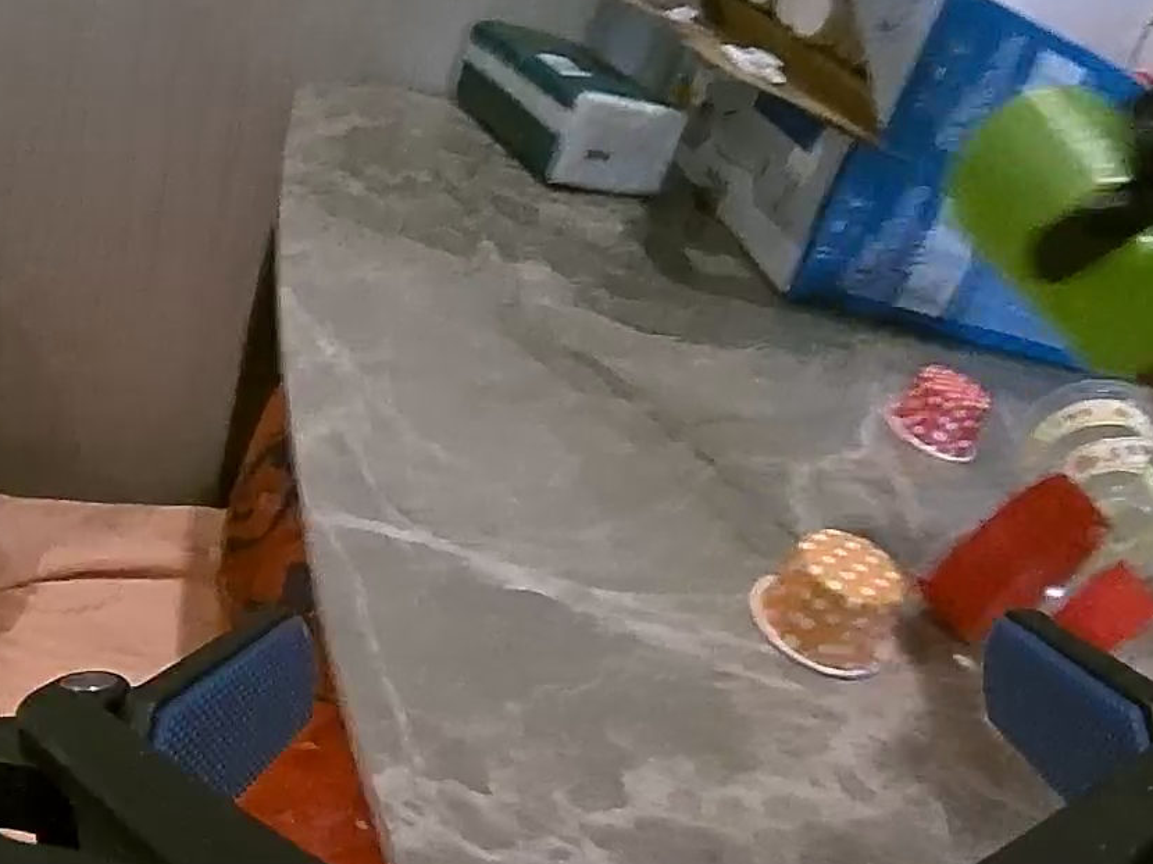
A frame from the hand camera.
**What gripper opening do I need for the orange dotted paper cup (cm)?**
4.8

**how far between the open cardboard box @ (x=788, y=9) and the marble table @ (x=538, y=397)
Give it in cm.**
37.0

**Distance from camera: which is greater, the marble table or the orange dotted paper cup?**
marble table

